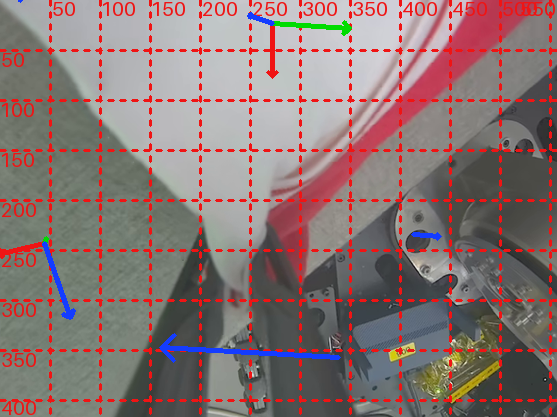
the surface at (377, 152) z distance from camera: 15.8 centimeters.
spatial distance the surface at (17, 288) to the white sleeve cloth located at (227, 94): 8.2 centimeters.
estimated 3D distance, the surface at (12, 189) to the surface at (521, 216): 36.4 centimeters.
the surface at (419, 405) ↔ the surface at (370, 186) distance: 52.8 centimeters.
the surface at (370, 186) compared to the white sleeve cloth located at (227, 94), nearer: The white sleeve cloth located at (227, 94).
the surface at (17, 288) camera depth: 10.5 centimeters.
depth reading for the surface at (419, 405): 56.6 centimeters.
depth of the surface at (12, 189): 9.5 centimeters.
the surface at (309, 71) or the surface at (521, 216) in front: The surface at (309, 71).
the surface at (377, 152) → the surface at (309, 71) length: 6.3 centimeters.
